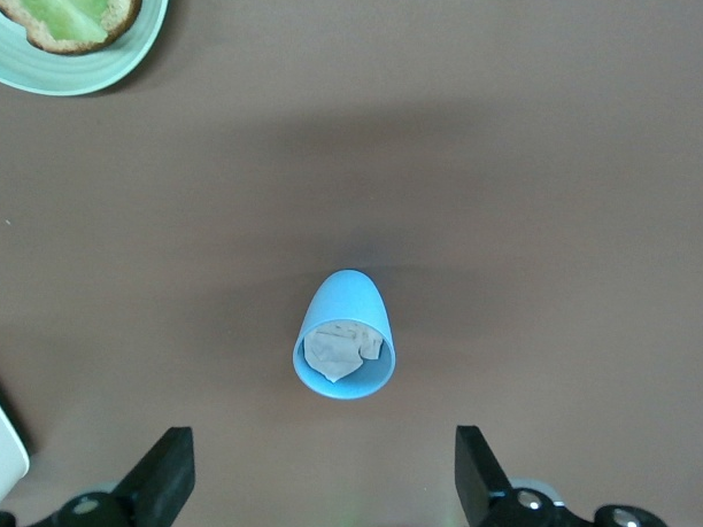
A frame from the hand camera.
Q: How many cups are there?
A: There is one cup.
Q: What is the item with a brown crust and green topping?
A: a slice of bread
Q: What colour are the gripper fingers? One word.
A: Black
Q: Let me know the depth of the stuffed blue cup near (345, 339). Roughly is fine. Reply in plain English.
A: Maybe 14 inches.
